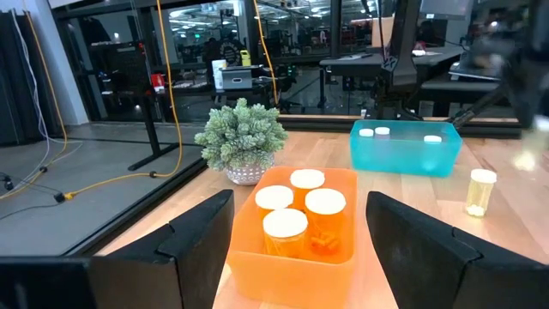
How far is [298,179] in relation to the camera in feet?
1.226

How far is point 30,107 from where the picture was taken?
11.564 ft

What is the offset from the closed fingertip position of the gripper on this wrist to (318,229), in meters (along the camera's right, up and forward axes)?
(0.037, -0.062, 0.203)

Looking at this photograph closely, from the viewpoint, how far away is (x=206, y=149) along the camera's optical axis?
460 mm

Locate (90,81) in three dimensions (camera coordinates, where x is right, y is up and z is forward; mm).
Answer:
(-2546, 1041, 3753)

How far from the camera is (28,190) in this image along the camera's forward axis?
8.278 ft

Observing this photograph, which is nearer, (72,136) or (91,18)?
(91,18)

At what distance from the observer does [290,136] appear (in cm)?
77.5

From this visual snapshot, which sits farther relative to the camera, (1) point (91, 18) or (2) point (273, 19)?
(1) point (91, 18)

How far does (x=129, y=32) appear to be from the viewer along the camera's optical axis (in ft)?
11.414

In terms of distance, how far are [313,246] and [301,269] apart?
9.2 centimetres

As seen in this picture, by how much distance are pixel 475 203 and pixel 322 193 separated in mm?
222

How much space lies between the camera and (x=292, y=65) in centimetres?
315.4

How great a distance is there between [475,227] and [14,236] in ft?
8.514

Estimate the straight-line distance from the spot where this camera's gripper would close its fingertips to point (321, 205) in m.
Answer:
0.209

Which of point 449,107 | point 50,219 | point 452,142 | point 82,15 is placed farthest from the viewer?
point 82,15

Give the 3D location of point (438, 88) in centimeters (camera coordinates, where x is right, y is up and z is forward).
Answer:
(56.4, 23.9, 96.0)

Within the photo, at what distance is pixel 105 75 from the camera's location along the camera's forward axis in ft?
7.860

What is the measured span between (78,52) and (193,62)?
1555mm

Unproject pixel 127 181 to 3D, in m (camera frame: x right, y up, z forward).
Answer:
(-1.401, -0.226, 2.587)

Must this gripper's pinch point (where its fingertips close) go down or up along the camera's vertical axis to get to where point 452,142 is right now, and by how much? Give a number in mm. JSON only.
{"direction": "up", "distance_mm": 44}

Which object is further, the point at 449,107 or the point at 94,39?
the point at 94,39

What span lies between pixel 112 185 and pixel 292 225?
2720mm

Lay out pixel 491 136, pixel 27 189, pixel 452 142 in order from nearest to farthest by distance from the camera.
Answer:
1. pixel 452 142
2. pixel 491 136
3. pixel 27 189

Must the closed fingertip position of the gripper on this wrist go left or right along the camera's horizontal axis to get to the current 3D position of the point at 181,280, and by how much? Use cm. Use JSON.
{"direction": "left", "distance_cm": 3.2}

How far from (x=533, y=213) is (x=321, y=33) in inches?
122.06

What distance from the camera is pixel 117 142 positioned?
376.1 cm
